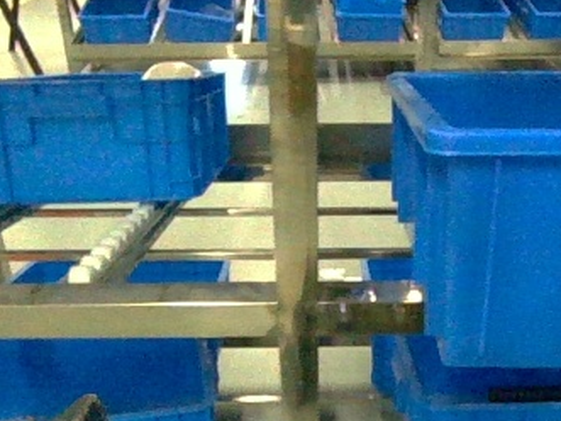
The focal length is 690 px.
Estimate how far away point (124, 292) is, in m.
0.642
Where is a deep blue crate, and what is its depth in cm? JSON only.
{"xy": [75, 138], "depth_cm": 87.7}
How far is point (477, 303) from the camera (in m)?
0.468
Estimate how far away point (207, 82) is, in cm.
98.9
